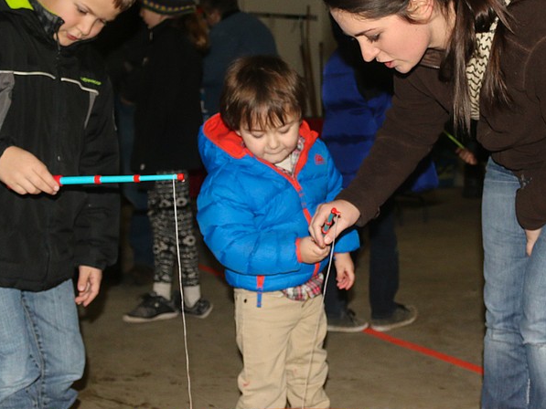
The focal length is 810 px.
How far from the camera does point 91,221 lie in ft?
6.88

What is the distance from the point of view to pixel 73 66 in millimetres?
1985

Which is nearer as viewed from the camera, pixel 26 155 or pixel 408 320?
pixel 26 155

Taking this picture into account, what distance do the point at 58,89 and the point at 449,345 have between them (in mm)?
1891

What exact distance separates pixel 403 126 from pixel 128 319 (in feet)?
6.65

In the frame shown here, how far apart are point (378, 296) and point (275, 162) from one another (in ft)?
5.02

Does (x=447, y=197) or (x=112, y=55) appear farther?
(x=447, y=197)

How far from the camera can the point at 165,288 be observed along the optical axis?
12.1 ft

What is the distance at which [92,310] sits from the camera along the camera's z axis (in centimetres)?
376

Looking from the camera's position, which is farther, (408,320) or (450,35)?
(408,320)

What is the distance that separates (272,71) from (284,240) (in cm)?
42

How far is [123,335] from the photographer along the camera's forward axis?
342cm

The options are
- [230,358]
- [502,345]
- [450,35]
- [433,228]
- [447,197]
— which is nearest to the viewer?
[450,35]

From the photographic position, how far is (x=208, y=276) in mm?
4414

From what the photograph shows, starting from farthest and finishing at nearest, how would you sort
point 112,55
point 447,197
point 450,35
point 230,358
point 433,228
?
point 447,197, point 433,228, point 112,55, point 230,358, point 450,35

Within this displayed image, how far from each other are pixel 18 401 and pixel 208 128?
0.81m

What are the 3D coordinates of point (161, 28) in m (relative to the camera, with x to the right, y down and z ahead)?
(-0.48, -0.76, 3.52)

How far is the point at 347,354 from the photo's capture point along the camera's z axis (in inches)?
122

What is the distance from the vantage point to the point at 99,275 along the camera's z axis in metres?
2.14

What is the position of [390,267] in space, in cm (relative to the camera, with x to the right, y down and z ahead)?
(50, 26, 339)

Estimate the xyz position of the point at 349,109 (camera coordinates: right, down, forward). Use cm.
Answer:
(30, -37, 310)

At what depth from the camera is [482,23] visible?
59.7 inches

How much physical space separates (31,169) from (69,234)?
0.35m
